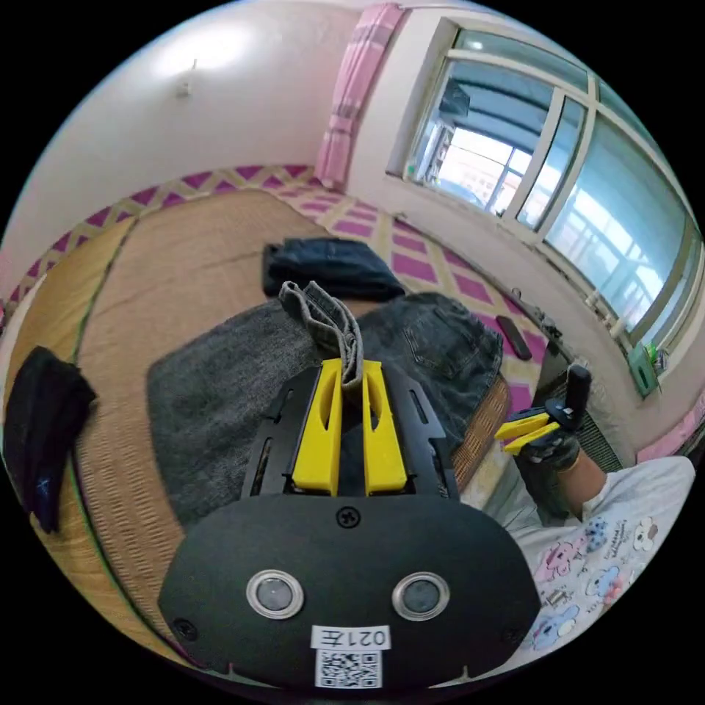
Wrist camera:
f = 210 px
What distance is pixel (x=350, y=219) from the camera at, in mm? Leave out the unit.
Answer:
919
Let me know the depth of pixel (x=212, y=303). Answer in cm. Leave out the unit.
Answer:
32.6
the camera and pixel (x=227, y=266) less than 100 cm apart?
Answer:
yes
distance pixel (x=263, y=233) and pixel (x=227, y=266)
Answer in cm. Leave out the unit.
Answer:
24.3
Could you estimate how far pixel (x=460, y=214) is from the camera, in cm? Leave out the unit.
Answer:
87.7
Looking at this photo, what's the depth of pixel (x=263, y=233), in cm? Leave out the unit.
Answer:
56.0
